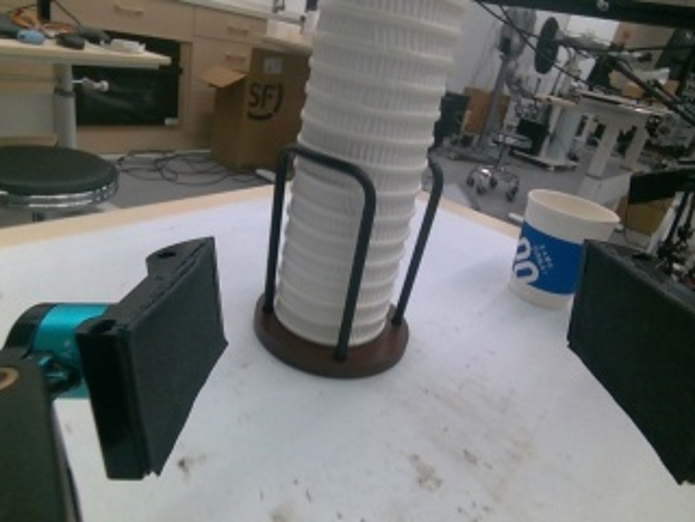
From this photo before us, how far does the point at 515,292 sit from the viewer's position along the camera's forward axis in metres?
0.442

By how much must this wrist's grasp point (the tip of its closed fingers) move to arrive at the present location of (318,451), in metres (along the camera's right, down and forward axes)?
(-0.027, 0.089, 0.123)

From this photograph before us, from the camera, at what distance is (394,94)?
234 millimetres

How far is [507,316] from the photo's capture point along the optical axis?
0.403 m

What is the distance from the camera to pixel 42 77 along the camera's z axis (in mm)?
1750

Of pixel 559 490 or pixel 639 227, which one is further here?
pixel 639 227

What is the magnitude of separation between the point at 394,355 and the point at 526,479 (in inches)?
4.04

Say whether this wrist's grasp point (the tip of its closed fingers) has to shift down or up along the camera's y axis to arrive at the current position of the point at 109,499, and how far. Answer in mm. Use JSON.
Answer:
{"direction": "down", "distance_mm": 92}

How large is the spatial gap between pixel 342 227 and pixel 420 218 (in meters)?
0.349

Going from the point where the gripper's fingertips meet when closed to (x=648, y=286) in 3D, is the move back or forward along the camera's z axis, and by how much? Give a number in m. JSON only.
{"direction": "back", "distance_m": 0.032}

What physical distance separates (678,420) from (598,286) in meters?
0.030

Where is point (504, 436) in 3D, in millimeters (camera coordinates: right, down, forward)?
(91, 101, 271)

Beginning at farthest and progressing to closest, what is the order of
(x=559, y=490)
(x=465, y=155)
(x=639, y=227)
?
(x=465, y=155) → (x=639, y=227) → (x=559, y=490)

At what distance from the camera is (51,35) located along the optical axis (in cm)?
133.6

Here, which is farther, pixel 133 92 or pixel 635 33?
pixel 635 33

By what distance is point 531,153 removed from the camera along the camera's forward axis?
4394 millimetres

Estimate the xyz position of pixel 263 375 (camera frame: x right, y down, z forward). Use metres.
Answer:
(-0.049, 0.067, 0.279)

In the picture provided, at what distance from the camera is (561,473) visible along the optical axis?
253mm

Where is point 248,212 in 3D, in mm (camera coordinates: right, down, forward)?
(-105, -52, 504)

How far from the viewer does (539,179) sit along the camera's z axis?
12.678ft

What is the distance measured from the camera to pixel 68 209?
100.5 centimetres

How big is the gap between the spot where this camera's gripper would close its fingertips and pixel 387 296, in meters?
0.194

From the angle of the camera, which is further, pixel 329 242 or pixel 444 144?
pixel 444 144

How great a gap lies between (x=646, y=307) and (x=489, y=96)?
179.41 inches

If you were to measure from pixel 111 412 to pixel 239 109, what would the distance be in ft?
8.453

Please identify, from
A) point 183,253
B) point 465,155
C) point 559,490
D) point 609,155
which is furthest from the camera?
point 465,155

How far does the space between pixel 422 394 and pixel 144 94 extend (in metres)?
2.642
